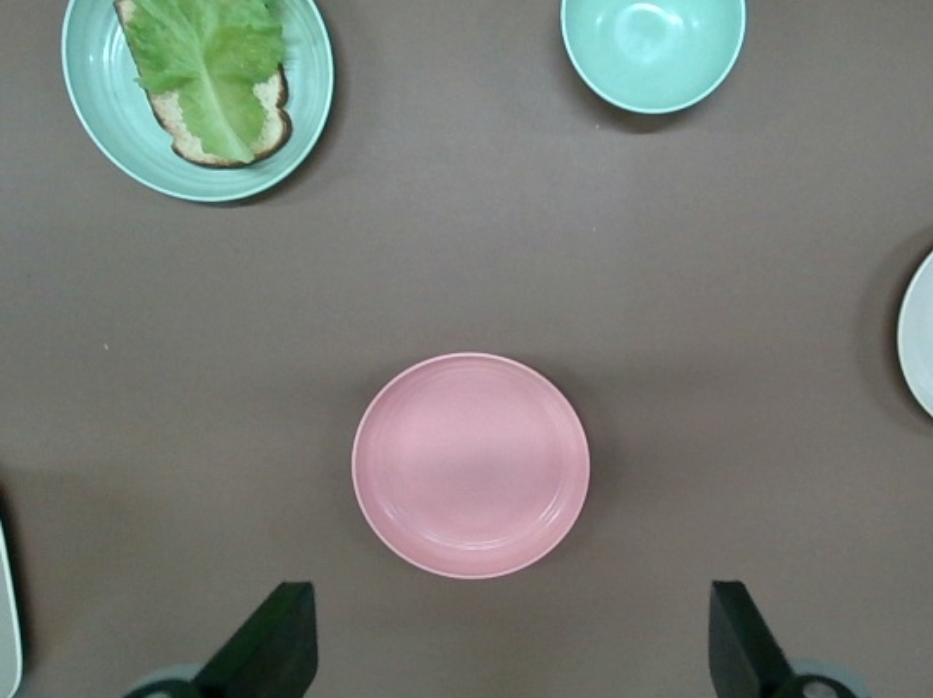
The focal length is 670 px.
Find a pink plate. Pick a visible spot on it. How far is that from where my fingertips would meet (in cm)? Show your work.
Where the fingertips would meet: pixel (515, 596), depth ≈ 16.4 cm
Pink plate: pixel (469, 448), depth ≈ 57.8 cm
Forward = object depth - fingertip depth = 57.8 - 16.4 = 41.4 cm
Right of the fingertips ≈ -6.5 cm
Down from the fingertips ≈ 2.9 cm
Straight-line distance = √(forward² + right² + down²) = √(41.4² + (-6.5)² + 2.9²) = 42.0 cm
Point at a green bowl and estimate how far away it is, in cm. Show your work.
Position in the image: (652, 16)
Edge pixels: (561, 18), (744, 18)
Apparent size = 744 - 561 = 183 px
True size ≈ 13.5 cm
Depth = focal length × true size / apparent size = 670 × 13.5 / 183 = 49.4 cm
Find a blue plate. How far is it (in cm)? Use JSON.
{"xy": [109, 102], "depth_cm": 51.6}
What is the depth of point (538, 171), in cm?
54.5
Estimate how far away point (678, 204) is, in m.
0.552
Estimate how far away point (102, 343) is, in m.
0.555
